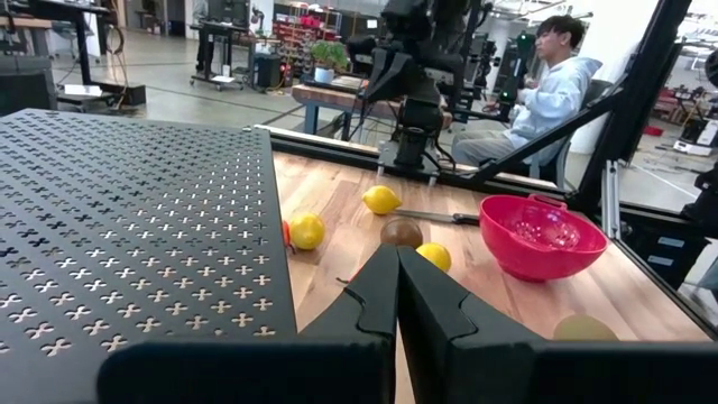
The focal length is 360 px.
**To tow the red colander toward the nearer side edge of the picture, do you pull it right?**
Yes.

**After img = np.fliplr(img), which side of the red colander is the brown oval fruit @ (x=399, y=230) on, right or left?**
Right.

**Would a photo of the red colander taken from the same distance as one of the yellow fruit @ (x=379, y=198) show it smaller?**
No.

**Which would leave more of the scene visible when the robot holds it up to its camera, the red colander or the yellow fruit @ (x=379, y=198)?**
The yellow fruit.

